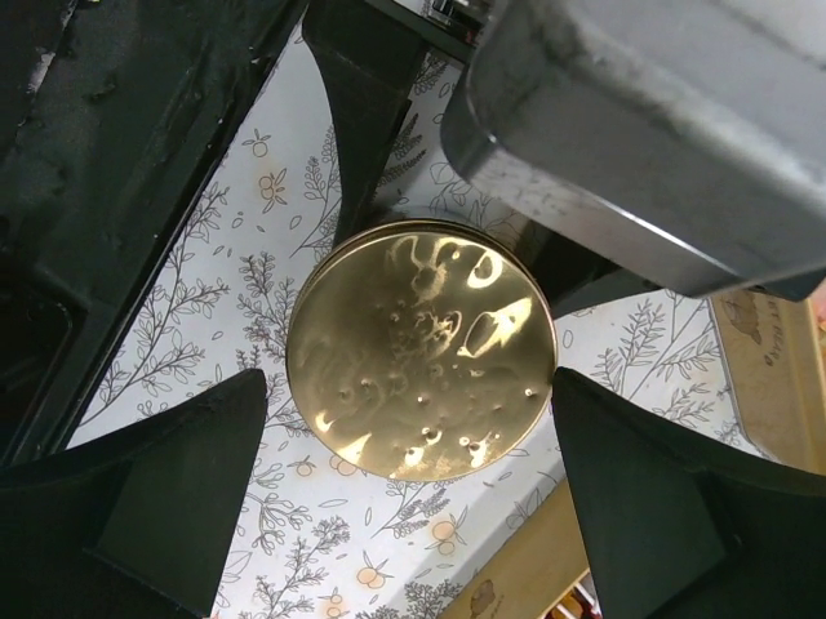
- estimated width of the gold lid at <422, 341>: 3 inches.
